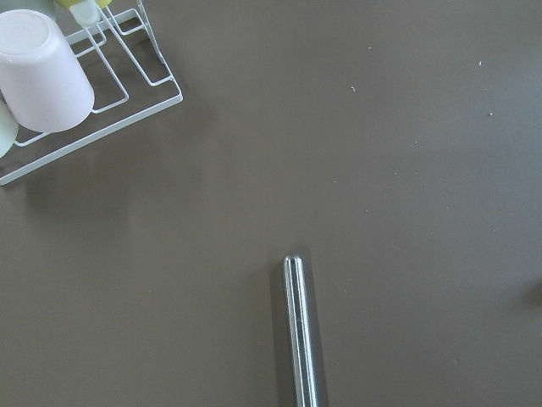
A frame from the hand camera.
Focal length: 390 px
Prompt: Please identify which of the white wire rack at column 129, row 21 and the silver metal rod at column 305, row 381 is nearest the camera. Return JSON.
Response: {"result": "silver metal rod"}

